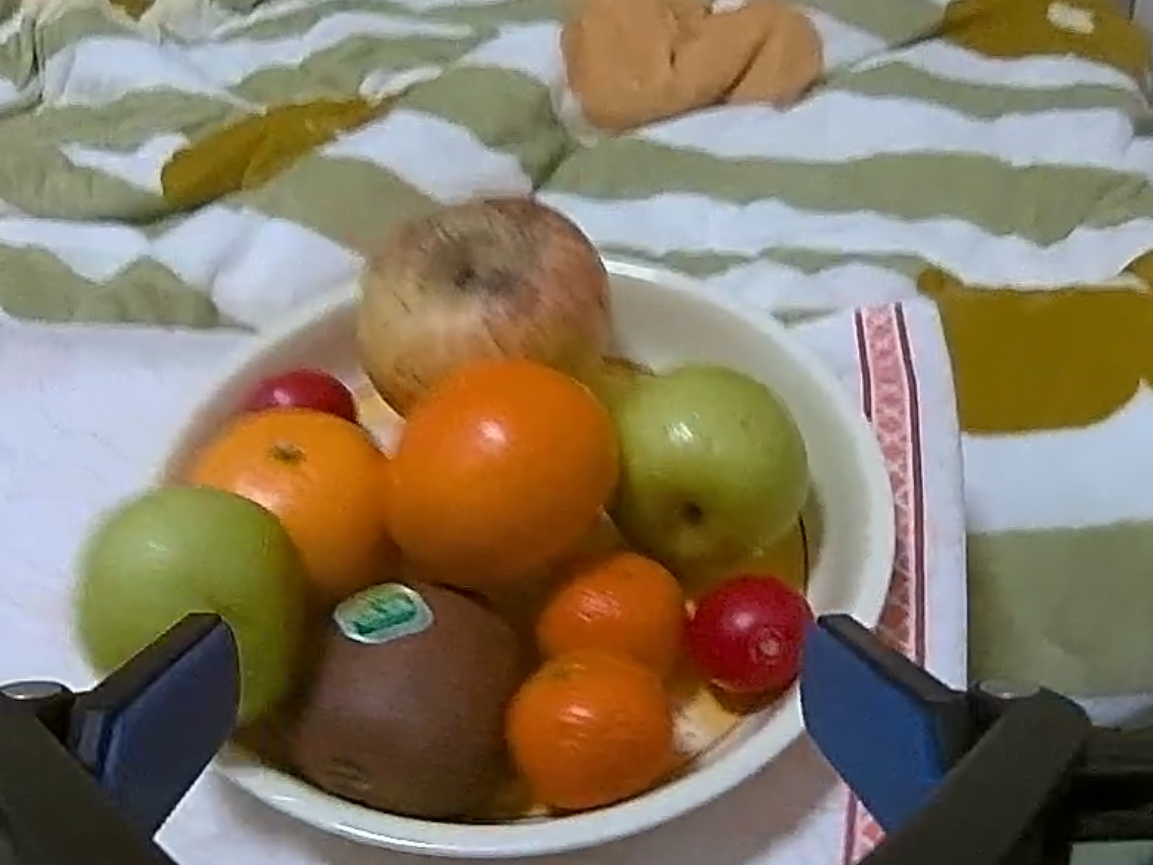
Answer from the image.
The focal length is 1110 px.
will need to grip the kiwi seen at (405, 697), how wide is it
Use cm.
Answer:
Somewhere near 4 cm.
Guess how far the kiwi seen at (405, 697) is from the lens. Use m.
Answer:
It's 0.23 m away.
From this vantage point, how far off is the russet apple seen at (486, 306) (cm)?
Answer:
Looks like 29 cm.
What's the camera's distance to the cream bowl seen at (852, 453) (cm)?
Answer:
The camera is 28 cm from the cream bowl seen at (852, 453).
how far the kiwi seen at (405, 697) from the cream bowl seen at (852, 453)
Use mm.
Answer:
Just about 136 mm.
